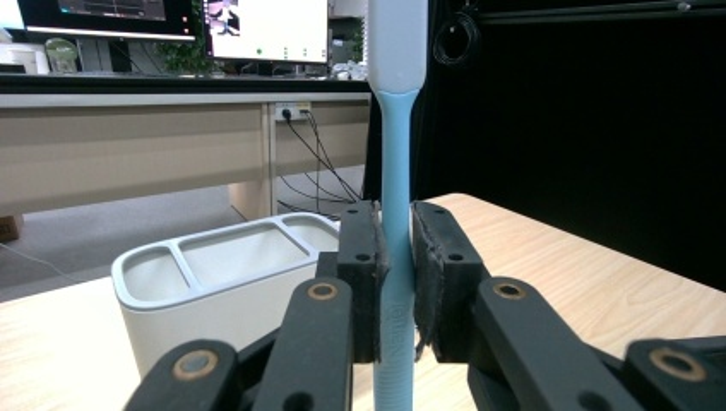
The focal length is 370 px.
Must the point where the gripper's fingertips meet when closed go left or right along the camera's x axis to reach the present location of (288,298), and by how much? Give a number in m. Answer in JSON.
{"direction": "left", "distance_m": 0.058}

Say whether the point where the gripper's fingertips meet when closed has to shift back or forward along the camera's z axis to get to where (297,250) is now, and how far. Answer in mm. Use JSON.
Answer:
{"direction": "forward", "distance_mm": 160}

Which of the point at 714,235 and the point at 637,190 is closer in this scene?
the point at 714,235

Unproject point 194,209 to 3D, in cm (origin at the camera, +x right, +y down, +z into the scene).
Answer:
(-97.2, 2.3, 213.5)

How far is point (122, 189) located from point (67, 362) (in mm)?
1299

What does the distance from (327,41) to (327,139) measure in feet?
1.807

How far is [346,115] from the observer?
1.826 meters

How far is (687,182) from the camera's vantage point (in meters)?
0.908

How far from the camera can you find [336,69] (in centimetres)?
200.0

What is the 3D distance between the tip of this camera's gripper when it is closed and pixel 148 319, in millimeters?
155

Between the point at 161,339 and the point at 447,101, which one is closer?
the point at 161,339

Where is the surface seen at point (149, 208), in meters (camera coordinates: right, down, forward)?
(-1.233, 0.013, 2.137)

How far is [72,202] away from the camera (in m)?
1.321

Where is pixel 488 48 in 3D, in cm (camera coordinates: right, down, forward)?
(42.9, -53.5, 126.0)

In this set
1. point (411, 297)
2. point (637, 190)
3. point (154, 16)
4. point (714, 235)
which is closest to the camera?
point (411, 297)

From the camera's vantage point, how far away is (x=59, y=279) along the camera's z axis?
57.50 inches

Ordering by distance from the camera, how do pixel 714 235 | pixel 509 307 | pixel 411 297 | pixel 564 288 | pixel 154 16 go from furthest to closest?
pixel 154 16 > pixel 714 235 > pixel 564 288 > pixel 411 297 > pixel 509 307

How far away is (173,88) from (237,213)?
125.0 centimetres

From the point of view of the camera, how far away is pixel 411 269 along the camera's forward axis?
9.7 cm

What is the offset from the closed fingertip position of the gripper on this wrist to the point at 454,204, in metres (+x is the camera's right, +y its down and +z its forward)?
(0.154, -0.009, 0.550)

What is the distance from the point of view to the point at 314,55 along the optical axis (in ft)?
6.357

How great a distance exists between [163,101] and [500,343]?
149.3cm

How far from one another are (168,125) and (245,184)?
0.580 metres

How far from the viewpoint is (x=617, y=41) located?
38.71 inches

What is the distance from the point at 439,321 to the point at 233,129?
63.12 inches

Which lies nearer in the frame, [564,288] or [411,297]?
[411,297]

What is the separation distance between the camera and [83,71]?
1.606 metres
